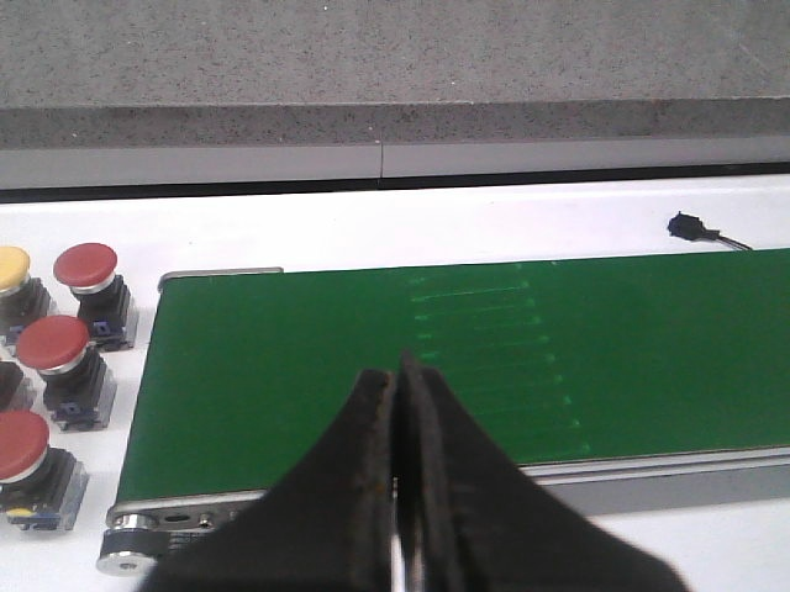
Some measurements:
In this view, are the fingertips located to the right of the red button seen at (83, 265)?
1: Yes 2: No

1: Yes

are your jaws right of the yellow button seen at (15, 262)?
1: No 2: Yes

2: Yes

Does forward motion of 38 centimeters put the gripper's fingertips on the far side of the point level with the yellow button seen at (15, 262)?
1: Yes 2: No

1: Yes

